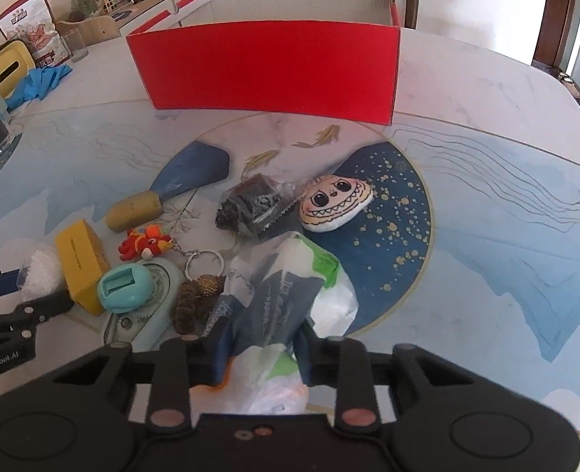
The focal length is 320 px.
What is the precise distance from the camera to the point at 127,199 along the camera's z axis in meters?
0.255

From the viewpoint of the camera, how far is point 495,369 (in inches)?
6.69

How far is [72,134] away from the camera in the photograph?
0.370m

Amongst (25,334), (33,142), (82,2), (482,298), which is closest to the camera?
(25,334)

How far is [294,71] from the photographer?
0.279 meters

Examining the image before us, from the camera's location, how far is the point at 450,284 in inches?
8.18

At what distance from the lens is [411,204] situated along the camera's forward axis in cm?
25.0

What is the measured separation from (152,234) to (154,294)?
5.3 centimetres

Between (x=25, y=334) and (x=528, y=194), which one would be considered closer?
(x=25, y=334)

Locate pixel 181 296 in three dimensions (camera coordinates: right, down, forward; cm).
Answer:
(-6.9, 3.8, 19.8)

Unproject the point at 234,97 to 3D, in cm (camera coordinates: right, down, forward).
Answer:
(-5.7, -15.0, 32.4)

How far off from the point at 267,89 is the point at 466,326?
0.903 feet

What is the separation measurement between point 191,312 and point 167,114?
0.271 metres

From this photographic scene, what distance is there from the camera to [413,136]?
0.972 feet

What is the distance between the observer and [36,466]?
0.030 metres

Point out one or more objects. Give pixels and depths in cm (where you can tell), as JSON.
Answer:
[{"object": "brown hair scrunchie", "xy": [195, 300], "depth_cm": 19.4}, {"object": "yellow tissue holder", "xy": [3, 70]}, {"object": "patterned tissue pack", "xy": [279, 300]}, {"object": "dark bag", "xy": [254, 207], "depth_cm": 21.5}, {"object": "toothy plush", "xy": [334, 207], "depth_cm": 21.3}]

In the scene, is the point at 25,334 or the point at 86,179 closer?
the point at 25,334

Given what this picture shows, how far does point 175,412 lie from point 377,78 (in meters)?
0.292
